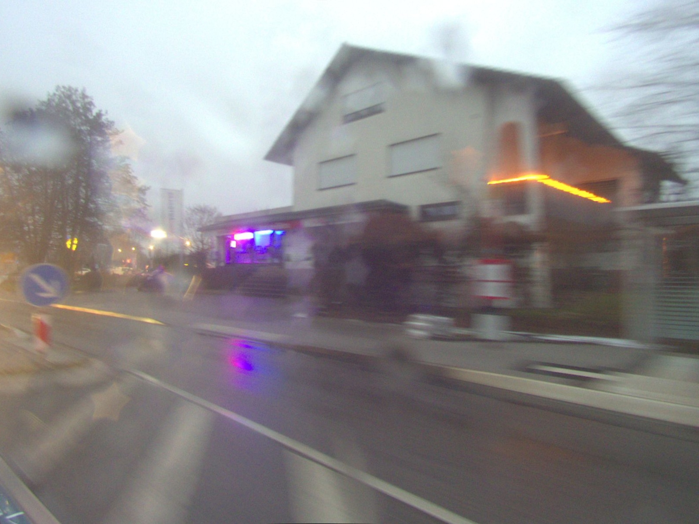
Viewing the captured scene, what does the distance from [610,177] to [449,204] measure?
31.7ft

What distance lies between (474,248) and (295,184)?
1319cm

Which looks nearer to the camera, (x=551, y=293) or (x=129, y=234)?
(x=551, y=293)

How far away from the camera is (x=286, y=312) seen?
15160mm

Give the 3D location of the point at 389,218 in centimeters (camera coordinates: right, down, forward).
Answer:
(125, -134, 1397)

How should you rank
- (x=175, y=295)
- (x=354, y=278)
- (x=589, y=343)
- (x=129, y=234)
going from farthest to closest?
(x=129, y=234) → (x=175, y=295) → (x=354, y=278) → (x=589, y=343)

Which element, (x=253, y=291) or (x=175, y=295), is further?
(x=175, y=295)

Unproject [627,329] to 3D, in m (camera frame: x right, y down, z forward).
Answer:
(6.16, 1.45, 10.09)

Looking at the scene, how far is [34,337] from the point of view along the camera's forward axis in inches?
386

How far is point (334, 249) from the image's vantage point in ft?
46.8

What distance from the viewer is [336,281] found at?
577 inches

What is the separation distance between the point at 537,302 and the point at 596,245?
6.11ft

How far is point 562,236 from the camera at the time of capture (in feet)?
35.2

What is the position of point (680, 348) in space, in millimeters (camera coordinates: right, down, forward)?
(6124, 1567, 8459)

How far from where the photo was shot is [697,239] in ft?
29.3

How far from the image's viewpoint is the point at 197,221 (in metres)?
41.2

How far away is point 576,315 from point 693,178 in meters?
6.16

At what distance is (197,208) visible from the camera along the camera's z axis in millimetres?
42304

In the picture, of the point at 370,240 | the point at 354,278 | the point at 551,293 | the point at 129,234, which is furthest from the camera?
the point at 129,234

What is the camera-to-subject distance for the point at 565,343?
8926mm

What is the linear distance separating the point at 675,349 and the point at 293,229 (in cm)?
1696

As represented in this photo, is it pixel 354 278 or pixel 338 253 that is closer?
pixel 338 253

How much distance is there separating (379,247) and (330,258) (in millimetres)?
2331
